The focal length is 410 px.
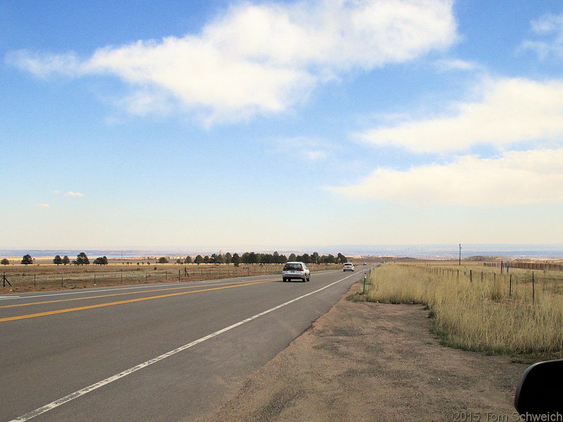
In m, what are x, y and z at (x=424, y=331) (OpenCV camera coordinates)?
(3.72, 3.13, 10.65)

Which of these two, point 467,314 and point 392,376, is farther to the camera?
point 467,314

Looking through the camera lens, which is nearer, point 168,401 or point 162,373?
point 168,401

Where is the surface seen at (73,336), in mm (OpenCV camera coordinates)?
(-4703, 2844, 9281)

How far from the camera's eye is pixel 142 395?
554cm

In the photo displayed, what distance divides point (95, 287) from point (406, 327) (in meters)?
20.8

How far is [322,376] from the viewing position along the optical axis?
6.53 metres

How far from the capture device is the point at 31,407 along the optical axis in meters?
5.04

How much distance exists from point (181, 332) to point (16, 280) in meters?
46.6

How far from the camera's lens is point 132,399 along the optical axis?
539 centimetres

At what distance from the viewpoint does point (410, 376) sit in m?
6.48

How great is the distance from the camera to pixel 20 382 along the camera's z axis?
19.8ft

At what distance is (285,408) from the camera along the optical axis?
5098mm

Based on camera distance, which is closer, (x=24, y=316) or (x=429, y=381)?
(x=429, y=381)

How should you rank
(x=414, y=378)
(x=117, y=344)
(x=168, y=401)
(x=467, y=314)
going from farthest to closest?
(x=467, y=314) > (x=117, y=344) > (x=414, y=378) > (x=168, y=401)

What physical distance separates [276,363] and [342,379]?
1.43 meters

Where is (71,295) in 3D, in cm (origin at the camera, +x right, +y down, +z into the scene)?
(-964, 389, 1883)

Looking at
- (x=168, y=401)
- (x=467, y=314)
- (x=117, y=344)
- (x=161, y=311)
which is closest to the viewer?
(x=168, y=401)

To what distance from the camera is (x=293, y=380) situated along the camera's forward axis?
630cm

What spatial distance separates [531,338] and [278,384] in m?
5.57

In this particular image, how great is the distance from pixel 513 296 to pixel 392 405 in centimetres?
1628

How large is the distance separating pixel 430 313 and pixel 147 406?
34.6ft

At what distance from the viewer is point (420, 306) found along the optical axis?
16250mm
